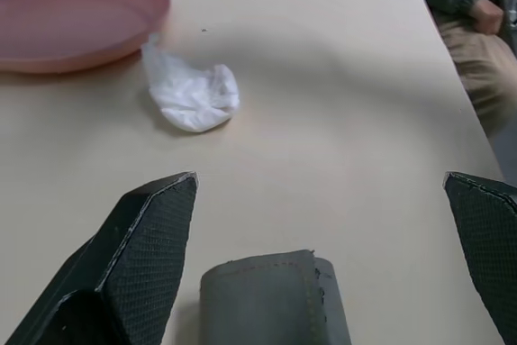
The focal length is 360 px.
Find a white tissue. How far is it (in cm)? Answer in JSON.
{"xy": [196, 100], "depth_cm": 27.2}
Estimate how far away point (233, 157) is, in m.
0.251
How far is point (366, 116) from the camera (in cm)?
28.9
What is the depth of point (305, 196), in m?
0.227
